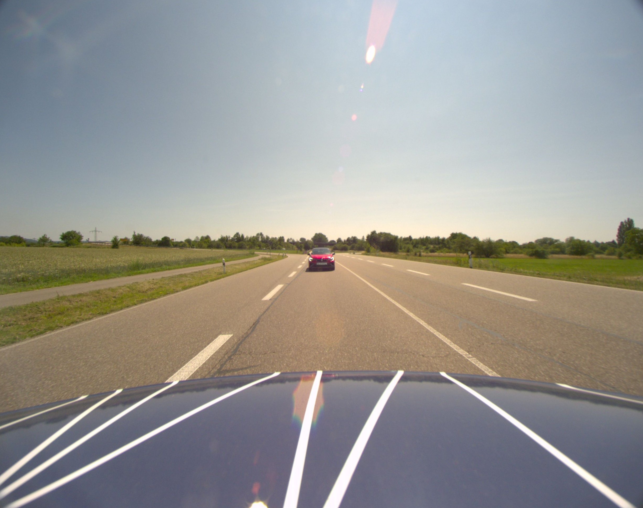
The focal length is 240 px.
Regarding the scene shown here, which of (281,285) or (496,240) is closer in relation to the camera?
(281,285)

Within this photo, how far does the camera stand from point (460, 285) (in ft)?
31.5

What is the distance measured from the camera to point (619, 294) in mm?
7305

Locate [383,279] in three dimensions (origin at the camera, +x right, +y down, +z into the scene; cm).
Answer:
(308, 125, 1199)

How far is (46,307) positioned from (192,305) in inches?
168

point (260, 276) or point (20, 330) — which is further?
point (260, 276)

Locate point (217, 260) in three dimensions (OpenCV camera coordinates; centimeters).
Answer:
(-1367, 82, 3131)

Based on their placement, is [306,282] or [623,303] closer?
[623,303]

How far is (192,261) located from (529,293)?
88.4 feet

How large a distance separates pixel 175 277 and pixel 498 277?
58.0 ft

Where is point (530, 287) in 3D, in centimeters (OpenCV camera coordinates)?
(753, 121, 869)

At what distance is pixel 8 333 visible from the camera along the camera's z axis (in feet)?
19.0

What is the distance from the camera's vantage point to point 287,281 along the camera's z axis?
40.3 feet

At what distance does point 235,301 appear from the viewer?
26.0 feet

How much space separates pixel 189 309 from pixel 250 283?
500cm

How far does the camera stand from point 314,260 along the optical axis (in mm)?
16151

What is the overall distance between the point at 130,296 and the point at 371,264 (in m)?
17.4

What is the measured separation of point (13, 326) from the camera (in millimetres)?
6006

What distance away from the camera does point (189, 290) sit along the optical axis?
10396 mm

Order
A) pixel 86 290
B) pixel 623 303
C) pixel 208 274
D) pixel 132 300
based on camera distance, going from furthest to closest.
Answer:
pixel 208 274, pixel 86 290, pixel 132 300, pixel 623 303

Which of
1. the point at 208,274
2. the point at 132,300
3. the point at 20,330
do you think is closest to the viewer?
the point at 20,330

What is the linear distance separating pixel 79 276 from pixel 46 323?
30.1 ft

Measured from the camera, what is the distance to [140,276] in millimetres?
15798
